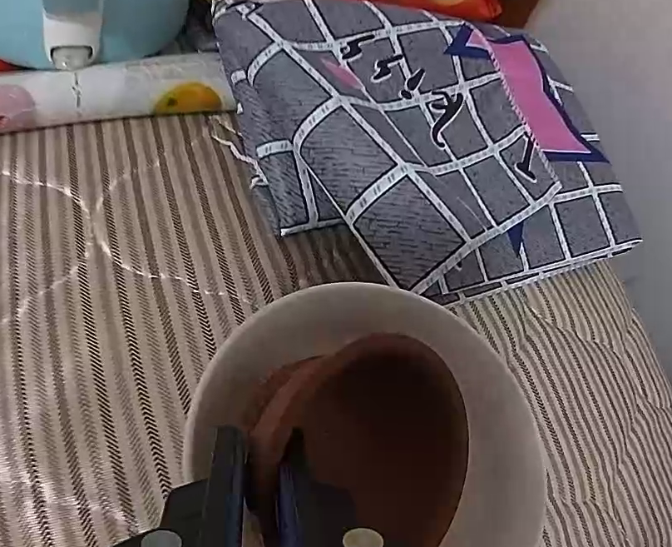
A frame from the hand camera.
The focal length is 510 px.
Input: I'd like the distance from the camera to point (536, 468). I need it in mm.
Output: 163mm.
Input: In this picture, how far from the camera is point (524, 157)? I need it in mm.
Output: The camera is 308mm from point (524, 157).
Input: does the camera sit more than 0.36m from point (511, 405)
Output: no
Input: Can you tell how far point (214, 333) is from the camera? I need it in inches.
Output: Maybe 8.3in.
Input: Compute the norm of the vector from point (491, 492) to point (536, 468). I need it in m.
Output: Best guess: 0.018m.
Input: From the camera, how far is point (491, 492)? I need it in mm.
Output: Point (491, 492) sits about 167mm away.
